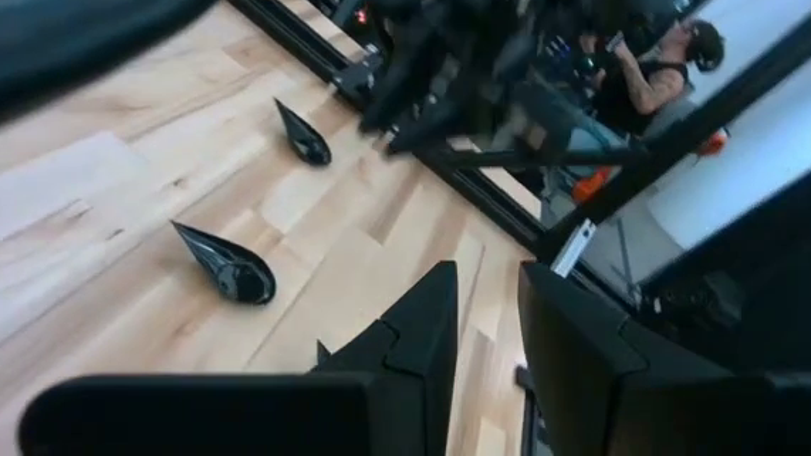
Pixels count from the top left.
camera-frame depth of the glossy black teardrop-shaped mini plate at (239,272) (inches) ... 15.2
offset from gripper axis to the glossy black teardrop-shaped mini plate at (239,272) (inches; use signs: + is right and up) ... (-7.4, -5.1)
